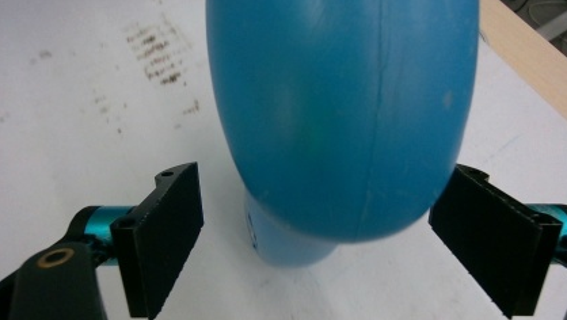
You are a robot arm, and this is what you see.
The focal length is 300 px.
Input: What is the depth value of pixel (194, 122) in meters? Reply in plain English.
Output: The distance from the camera to pixel (194, 122) is 0.218 meters.
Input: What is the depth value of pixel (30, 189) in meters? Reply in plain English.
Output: The distance from the camera to pixel (30, 189) is 0.191 meters.
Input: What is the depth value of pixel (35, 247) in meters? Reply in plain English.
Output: The distance from the camera to pixel (35, 247) is 0.178 meters.
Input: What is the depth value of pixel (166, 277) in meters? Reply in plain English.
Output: The distance from the camera to pixel (166, 277) is 0.075 meters.
